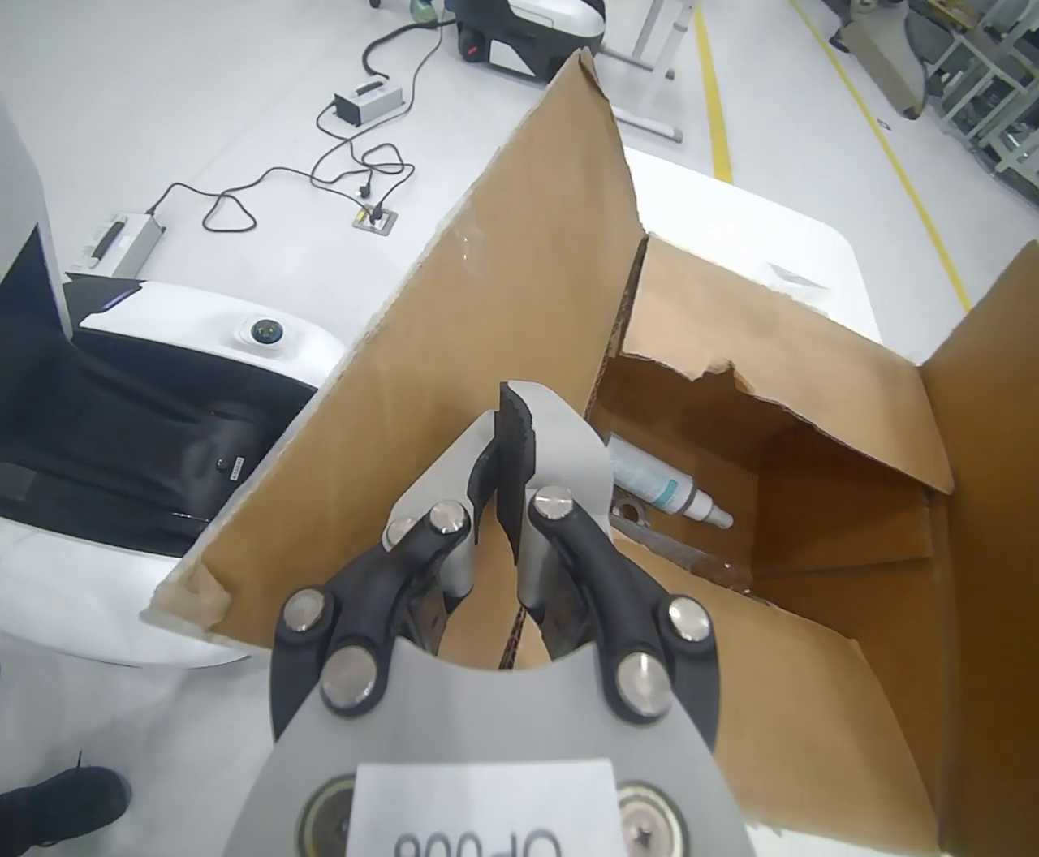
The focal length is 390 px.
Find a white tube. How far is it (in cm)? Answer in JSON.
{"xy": [663, 486], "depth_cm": 33.0}
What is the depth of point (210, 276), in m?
1.14
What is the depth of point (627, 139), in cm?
171.9
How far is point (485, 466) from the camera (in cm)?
10.7
